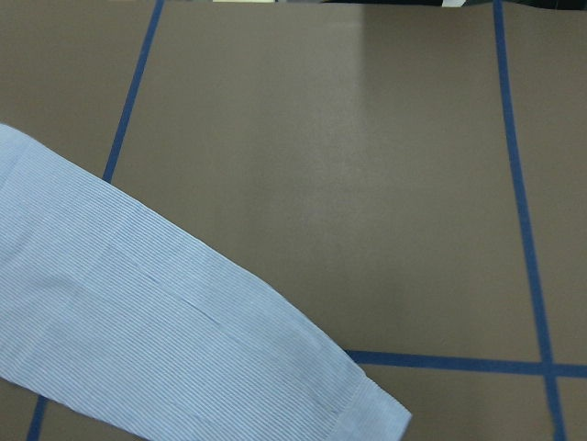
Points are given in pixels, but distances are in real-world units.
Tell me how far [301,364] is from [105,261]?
0.651 feet

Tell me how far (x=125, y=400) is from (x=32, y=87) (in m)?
0.36

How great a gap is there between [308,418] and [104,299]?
0.20m

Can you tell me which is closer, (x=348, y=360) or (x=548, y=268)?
(x=348, y=360)

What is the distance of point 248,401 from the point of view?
1.098 ft

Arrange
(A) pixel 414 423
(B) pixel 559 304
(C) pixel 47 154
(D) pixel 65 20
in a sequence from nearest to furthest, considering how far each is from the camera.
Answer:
1. (A) pixel 414 423
2. (B) pixel 559 304
3. (C) pixel 47 154
4. (D) pixel 65 20

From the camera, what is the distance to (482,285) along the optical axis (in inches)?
14.30

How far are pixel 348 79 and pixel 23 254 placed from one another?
0.37 metres

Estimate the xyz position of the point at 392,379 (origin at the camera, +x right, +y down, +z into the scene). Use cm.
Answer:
(7.7, 12.7, 33.6)

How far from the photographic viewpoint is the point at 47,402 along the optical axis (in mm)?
340

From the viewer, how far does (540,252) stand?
14.66 inches

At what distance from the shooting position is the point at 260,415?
1.079ft

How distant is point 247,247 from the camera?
38.6cm

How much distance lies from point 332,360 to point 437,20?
395 mm

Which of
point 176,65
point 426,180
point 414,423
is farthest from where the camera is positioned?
point 176,65

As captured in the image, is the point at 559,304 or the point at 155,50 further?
the point at 155,50

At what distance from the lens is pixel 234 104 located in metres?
0.45

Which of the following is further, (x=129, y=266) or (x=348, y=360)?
(x=129, y=266)

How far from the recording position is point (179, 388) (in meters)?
0.34

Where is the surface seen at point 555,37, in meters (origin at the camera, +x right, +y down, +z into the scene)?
(0.290, -0.202, 0.470)

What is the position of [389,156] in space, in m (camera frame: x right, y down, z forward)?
(0.093, -0.062, 0.418)

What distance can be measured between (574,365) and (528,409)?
0.174ft

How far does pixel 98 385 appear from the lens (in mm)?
344
